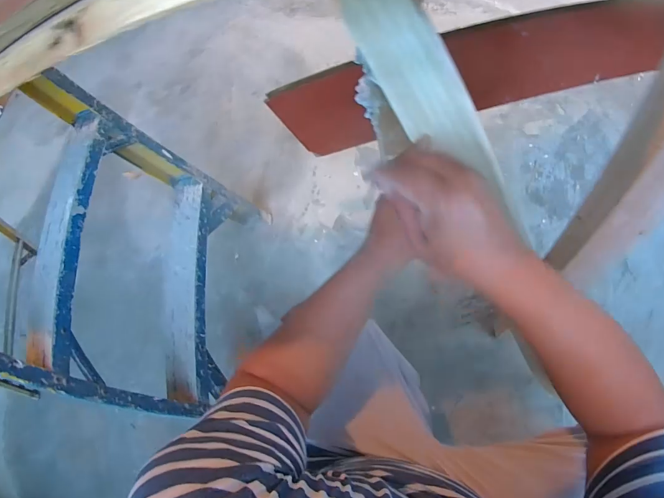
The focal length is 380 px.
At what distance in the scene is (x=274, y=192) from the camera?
108.7cm

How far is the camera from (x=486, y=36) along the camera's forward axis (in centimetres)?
46.4

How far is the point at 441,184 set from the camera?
264mm

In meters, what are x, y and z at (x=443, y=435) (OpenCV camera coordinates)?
(0.228, 0.422, 0.754)

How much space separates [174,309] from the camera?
722 mm

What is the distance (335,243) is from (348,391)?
0.50 m

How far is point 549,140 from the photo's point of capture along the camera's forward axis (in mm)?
985

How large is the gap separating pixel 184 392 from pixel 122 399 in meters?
0.17

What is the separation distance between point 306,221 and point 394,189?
76.2 cm

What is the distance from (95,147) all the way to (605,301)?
1.19 m

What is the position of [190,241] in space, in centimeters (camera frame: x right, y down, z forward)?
(-29.6, -1.0, 76.1)

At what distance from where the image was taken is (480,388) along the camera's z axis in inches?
30.88

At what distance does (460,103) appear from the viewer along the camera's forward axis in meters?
0.34

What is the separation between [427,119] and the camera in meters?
0.41

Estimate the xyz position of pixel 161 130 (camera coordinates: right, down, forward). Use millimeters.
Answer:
(-654, -413, 1278)

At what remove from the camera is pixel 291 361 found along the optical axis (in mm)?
411
